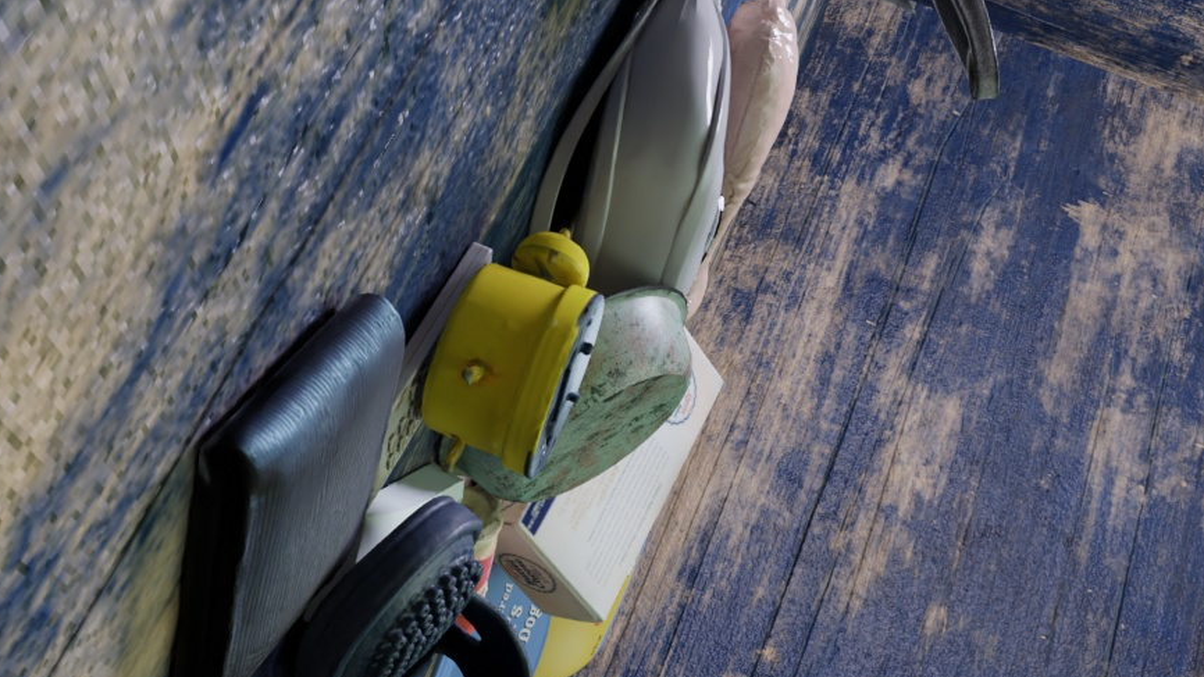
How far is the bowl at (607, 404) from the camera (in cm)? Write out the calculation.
Edges: (682, 296), (493, 496)
Physical span across the view ≈ 14.5 cm
Span in the image = sqrt((682 - 493)^2 + (496 - 296)^2) = 275 px
Focal length ≈ 1280 px
Distance = focal length * physical span / span in the image = 1280 * 14.5 / 275 = 67.5 cm
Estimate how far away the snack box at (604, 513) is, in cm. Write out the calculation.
Edges: (688, 332), (552, 614)
Physical span across the view ≈ 21.0 cm
Span in the image = sqrt((688 - 552)^2 + (614 - 332)^2) = 313 px
Distance = focal length * physical span / span in the image = 1280 * 21.0 / 313 = 85.9 cm
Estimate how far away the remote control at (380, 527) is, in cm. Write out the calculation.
Edges: (326, 585), (464, 490)
Physical span across the view ≈ 7.7 cm
Span in the image = sqrt((464 - 326)^2 + (585 - 490)^2) = 168 px
Distance = focal length * physical span / span in the image = 1280 * 7.7 / 168 = 58.7 cm
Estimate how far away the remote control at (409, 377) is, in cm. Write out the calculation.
Edges: (476, 243), (372, 490)
Physical span across the view ≈ 11.1 cm
Span in the image = sqrt((476 - 372)^2 + (490 - 243)^2) = 268 px
Distance = focal length * physical span / span in the image = 1280 * 11.1 / 268 = 53.0 cm
